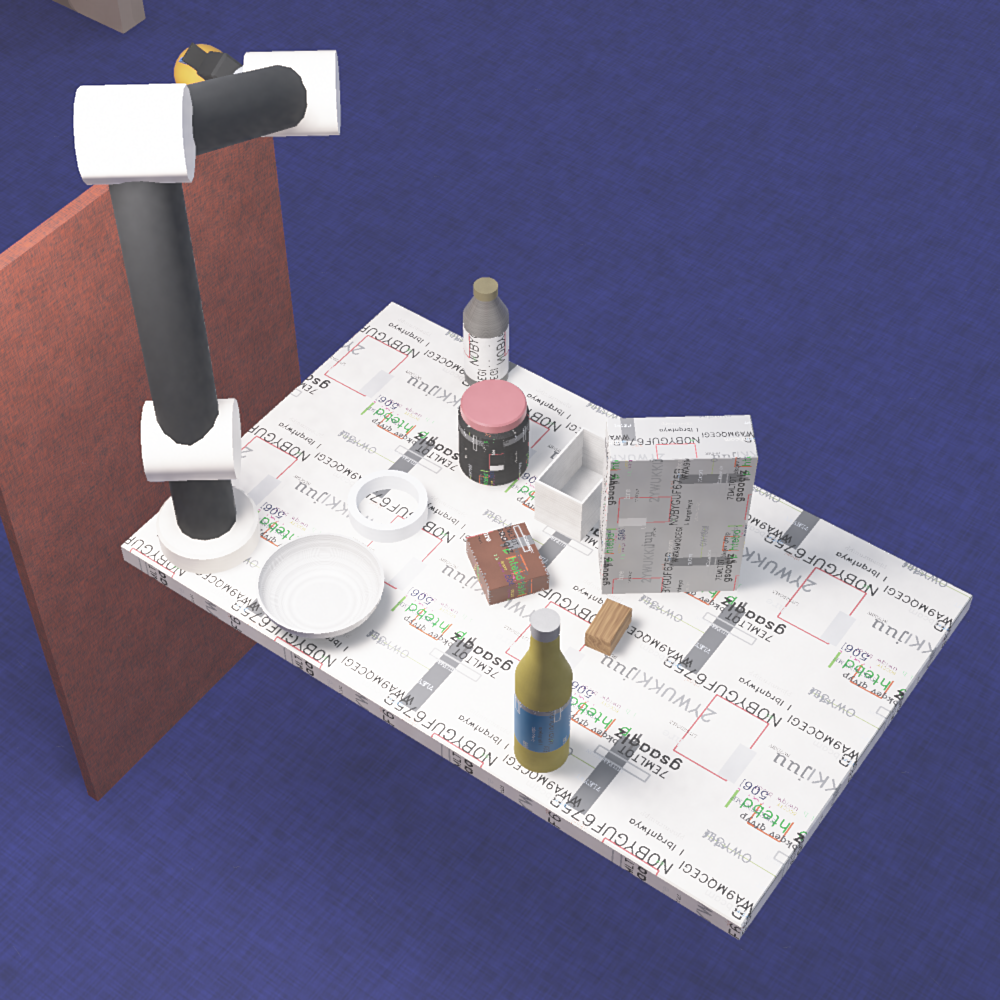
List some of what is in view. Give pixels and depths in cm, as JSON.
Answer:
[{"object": "box", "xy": [675, 503], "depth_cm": 200.5}]

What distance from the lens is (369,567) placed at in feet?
6.948

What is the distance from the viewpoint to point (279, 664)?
9.747 ft

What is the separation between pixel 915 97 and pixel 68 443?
2.323m

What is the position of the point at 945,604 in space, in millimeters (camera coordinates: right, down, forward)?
(514, 121, 2114)

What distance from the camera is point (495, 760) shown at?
1.974 metres

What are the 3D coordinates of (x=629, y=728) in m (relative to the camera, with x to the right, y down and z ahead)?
(0.141, 0.249, 2.001)

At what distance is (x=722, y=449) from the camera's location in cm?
196.0

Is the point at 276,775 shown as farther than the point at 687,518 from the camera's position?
Yes

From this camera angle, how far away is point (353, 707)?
2916 mm

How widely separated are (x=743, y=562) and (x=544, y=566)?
0.239 metres

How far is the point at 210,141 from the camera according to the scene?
71.13 inches

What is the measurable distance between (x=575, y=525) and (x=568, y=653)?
0.556ft

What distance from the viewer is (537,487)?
2.152 metres

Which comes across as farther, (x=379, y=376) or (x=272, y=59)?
(x=379, y=376)

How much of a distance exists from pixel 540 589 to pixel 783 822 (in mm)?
396

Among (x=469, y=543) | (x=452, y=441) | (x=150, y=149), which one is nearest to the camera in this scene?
(x=150, y=149)

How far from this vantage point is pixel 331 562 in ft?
7.014
